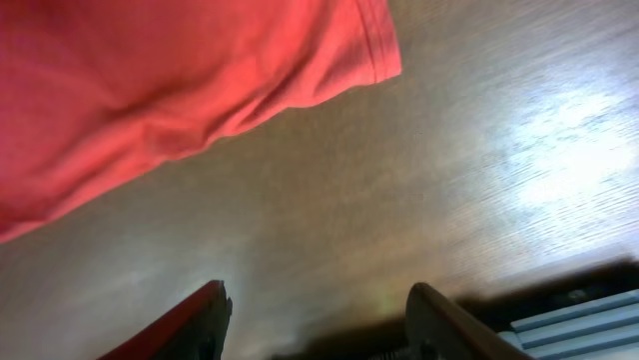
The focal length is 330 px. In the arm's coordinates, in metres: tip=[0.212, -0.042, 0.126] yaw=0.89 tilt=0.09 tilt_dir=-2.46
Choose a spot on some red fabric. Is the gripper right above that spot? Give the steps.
Red fabric: at (138, 78)
Where the gripper would land: (335, 150)
Error right in the image ≈ -0.130 m
Error up in the image ≈ 0.046 m
Image right, in the arm's axes = (cos(yaw), sin(yaw)) = (cos(0.89), sin(0.89)) = (0.629, 0.777)
Image up, in the arm's axes = (-sin(yaw), cos(yaw)) = (-0.777, 0.629)
Move = error right × image right + error up × image up = -0.130 × (0.629, 0.777) + 0.046 × (-0.777, 0.629) = (-0.118, -0.072) m
Target = tip + move = (0.212, -0.042) + (-0.118, -0.072) = (0.094, -0.114) m
Length of the move = √((-0.118)² + (-0.072)²) = 0.138 m
Lined up (within 0.02 m)? 0.138 ≥ 0.02, so no
